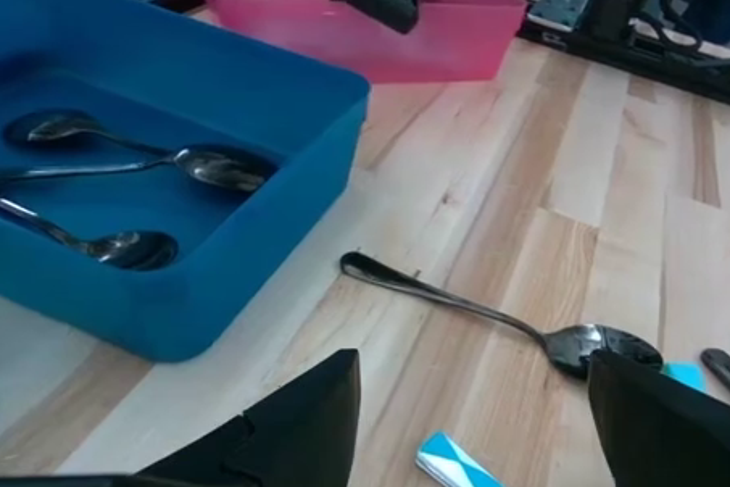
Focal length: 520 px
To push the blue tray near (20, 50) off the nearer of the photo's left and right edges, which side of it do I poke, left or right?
right
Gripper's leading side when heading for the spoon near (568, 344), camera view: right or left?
right
